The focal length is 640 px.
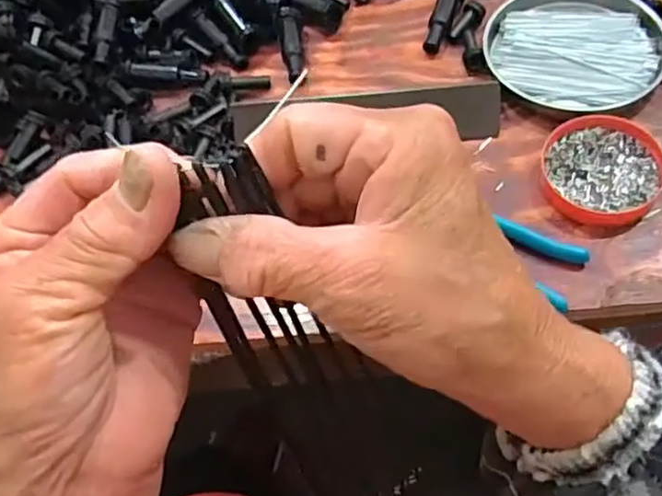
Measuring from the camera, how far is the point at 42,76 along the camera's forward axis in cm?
51.8

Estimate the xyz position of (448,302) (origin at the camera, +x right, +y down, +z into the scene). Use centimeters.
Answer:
(3.3, 1.5, 17.3)

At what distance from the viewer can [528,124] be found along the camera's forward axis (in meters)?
0.455

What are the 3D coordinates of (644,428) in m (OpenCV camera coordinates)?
(0.101, 0.058, 0.195)

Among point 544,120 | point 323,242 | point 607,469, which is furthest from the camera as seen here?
point 544,120

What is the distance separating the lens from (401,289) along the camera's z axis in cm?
17.3

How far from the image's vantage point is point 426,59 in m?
0.510

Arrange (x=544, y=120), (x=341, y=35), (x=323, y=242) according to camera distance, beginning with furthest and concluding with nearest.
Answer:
1. (x=341, y=35)
2. (x=544, y=120)
3. (x=323, y=242)

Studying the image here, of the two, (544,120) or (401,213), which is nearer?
(401,213)

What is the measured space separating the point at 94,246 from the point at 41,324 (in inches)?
0.97

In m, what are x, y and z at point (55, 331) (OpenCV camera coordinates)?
(-0.074, 0.023, 0.182)

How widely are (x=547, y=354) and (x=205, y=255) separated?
0.107 metres

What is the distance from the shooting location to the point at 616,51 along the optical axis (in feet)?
1.571

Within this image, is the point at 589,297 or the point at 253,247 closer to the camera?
the point at 253,247

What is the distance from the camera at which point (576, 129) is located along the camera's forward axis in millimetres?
436

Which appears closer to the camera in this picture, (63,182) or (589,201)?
(63,182)

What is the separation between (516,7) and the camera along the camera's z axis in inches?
19.93

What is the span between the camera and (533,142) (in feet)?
1.465

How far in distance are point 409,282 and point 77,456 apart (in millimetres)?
112

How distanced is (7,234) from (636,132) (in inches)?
15.24

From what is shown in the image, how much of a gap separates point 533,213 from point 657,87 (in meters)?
0.150

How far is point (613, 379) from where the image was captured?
195mm

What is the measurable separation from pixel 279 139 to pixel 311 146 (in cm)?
1.2
